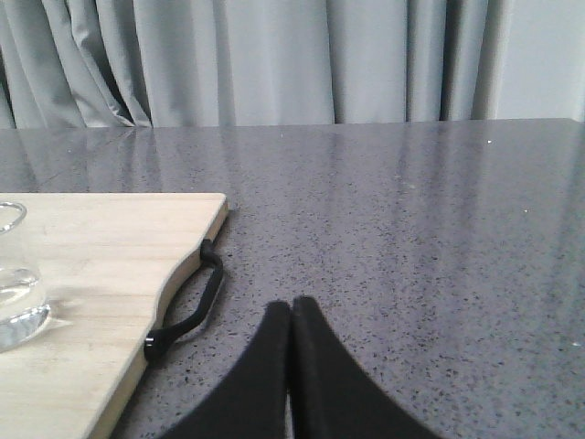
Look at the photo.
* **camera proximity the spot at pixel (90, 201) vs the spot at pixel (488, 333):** the spot at pixel (488, 333)
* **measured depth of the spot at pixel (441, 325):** 25 centimeters
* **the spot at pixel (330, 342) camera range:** 9 centimeters
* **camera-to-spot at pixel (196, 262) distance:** 31 centimeters
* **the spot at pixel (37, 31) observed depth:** 67 centimeters
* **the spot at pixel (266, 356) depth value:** 9 centimeters
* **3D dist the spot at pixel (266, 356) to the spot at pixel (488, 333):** 20 centimeters
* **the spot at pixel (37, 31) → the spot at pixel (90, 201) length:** 44 centimeters
